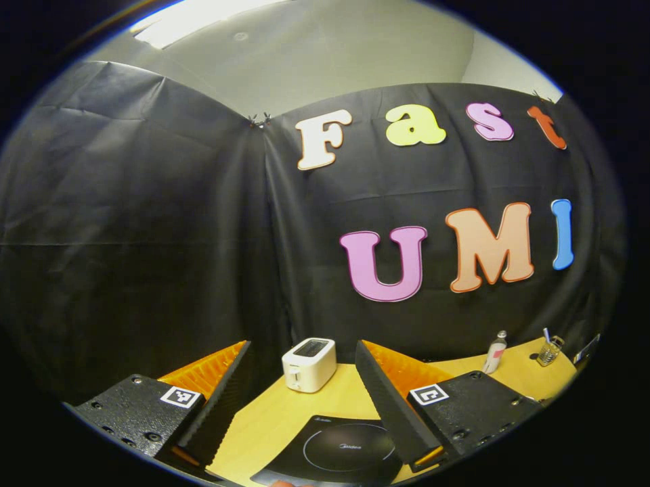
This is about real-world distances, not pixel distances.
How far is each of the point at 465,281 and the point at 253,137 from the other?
1276 millimetres

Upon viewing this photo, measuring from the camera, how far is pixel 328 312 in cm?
86.3

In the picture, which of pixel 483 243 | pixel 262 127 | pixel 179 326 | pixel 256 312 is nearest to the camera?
pixel 179 326

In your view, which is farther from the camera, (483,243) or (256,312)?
(256,312)

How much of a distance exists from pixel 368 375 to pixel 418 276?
26.75 inches

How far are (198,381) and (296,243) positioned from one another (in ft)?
2.863

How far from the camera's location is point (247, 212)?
0.877 m

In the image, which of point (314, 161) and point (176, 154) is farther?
point (314, 161)

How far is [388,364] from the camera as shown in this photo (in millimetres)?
109

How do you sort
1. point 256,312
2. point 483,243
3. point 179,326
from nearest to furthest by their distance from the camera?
1. point 179,326
2. point 483,243
3. point 256,312

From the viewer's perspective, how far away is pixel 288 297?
94.8 centimetres

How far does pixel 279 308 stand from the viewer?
94.5 centimetres

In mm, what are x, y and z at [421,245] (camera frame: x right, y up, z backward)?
(346, -5, -721)

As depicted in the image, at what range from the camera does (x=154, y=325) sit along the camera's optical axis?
405 mm

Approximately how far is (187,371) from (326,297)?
814 millimetres

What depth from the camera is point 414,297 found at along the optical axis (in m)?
0.724

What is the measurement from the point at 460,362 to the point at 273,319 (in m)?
0.809

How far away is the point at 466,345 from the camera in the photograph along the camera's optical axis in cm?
61.9

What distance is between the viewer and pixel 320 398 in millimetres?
479

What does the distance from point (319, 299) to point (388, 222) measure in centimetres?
45.1

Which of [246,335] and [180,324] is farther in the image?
[246,335]

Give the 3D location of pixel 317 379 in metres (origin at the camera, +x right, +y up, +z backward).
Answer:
(-0.009, -0.453, -0.523)

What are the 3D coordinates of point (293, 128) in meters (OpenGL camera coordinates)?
(-0.151, 0.699, -1.002)
